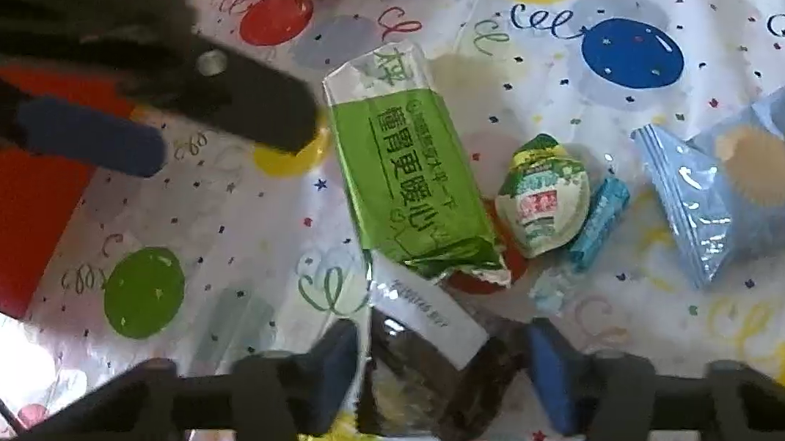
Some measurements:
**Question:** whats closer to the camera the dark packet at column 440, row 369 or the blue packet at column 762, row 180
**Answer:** Closer: the dark packet

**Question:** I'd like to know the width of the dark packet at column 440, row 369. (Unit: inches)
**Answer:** That'd be about 1.4 inches.

